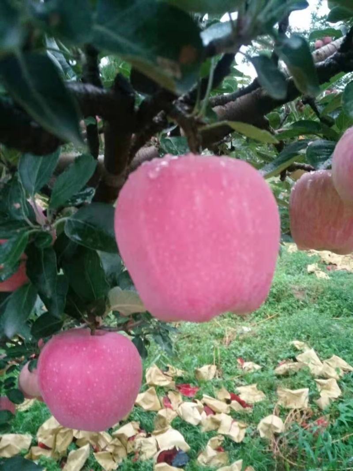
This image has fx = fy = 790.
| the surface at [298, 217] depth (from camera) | 74.9 cm |
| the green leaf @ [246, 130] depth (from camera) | 45.2 cm |
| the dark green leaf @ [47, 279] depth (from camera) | 57.1 cm |
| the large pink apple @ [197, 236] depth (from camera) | 43.2 cm |
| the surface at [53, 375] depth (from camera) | 64.7 cm |
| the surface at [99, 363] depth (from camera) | 64.4 cm |
